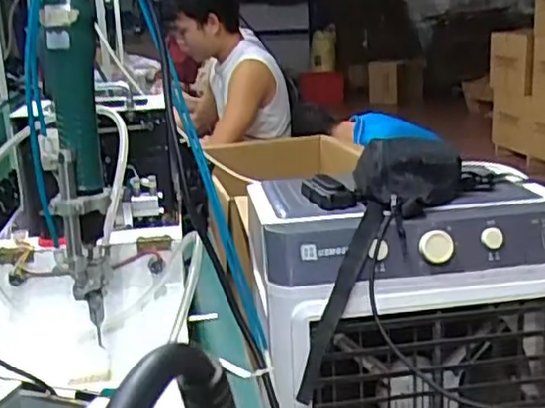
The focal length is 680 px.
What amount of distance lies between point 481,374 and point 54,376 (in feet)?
1.725

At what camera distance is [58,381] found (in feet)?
2.291

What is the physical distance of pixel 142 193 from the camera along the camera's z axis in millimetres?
798

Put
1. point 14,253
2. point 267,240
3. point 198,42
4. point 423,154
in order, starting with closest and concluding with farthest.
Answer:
point 14,253
point 267,240
point 423,154
point 198,42

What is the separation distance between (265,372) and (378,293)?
0.254m

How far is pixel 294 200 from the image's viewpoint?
3.007 feet

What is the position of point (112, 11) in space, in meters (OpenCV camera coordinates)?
(-0.644, -0.775, 2.743)

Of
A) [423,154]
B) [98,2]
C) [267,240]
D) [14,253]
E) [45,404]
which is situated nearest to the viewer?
[45,404]

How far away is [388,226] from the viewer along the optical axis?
2.734 feet

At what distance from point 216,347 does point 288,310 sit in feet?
0.328

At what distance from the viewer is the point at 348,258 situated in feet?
2.683

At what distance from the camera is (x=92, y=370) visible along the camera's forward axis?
0.708 m

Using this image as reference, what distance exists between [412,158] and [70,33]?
1.675ft

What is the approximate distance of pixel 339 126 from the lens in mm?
1983

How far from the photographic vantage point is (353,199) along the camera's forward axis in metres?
0.887

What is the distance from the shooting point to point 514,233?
83.6 cm

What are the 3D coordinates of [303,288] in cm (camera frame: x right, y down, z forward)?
(3.7, 10.3, 81.9)

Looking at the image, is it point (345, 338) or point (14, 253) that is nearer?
point (14, 253)

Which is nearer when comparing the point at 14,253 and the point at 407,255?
the point at 14,253

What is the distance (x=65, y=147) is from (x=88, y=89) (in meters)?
0.053

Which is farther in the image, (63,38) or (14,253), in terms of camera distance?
(14,253)

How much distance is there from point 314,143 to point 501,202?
77.7cm

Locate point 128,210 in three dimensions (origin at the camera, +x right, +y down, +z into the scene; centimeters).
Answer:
(-16.7, 0.8, 78.9)
